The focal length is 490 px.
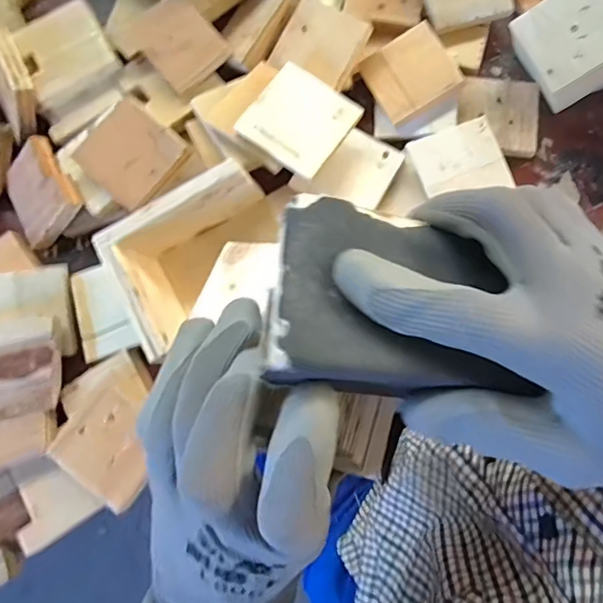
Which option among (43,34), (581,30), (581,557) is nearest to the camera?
(581,557)

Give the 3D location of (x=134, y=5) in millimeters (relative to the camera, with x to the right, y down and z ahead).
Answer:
(-185, -342, 580)

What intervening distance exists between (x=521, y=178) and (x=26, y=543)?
0.593m

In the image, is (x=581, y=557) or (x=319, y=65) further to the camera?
(x=319, y=65)

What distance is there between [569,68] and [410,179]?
0.193 m

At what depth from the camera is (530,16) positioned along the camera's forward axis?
1.423ft

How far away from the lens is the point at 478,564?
0.317m

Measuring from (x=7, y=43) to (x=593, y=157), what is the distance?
62.4 cm

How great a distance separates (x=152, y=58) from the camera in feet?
1.728

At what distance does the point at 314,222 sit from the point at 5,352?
1.461 feet

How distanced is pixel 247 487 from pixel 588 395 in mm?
130

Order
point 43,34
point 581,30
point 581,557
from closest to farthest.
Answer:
point 581,557 → point 581,30 → point 43,34

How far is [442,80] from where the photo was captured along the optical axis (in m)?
0.475

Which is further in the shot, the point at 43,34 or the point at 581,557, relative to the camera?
the point at 43,34

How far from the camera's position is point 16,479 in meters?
0.547

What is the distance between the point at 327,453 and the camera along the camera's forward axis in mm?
189

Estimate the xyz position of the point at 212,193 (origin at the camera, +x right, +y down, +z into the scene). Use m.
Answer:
(-0.077, -0.104, 0.479)

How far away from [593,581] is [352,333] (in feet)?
0.562

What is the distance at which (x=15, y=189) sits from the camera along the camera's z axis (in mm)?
593

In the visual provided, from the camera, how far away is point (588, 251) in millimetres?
184

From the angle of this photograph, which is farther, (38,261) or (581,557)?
(38,261)

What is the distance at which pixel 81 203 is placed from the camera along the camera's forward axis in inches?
21.56

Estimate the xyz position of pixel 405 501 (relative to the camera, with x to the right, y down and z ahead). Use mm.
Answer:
(90, 162, 420)
